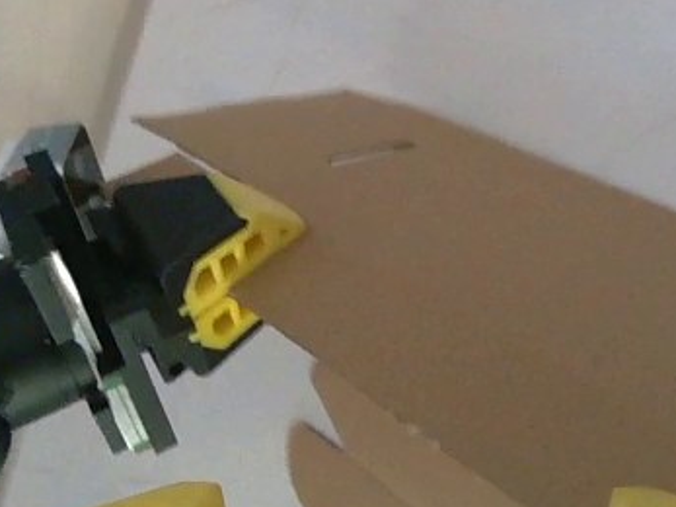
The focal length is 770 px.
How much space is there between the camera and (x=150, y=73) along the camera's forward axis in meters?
0.693

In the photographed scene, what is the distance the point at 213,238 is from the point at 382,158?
0.444 ft

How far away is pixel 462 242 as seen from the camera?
11.63 inches

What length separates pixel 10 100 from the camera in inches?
28.03

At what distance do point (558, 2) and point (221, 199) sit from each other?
0.256 metres

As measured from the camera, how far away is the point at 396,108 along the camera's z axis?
0.474 meters

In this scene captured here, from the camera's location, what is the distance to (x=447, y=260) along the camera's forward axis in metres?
0.282

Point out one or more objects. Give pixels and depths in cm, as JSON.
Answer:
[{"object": "paper box", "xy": [604, 307], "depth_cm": 25.4}]

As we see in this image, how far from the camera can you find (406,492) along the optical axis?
0.436 m

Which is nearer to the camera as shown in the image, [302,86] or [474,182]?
[474,182]

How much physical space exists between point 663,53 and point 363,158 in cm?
16.6

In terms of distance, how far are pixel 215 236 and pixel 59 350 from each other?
2.40 inches

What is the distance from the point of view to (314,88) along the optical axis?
551 millimetres

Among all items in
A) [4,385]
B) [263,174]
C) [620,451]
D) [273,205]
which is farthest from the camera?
[263,174]

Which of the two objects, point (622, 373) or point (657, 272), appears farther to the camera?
point (657, 272)

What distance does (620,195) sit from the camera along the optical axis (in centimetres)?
36.0

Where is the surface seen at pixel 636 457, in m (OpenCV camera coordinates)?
(0.077, 0.053, 0.193)

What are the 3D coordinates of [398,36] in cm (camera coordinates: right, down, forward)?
(4.1, -14.5, 50.7)
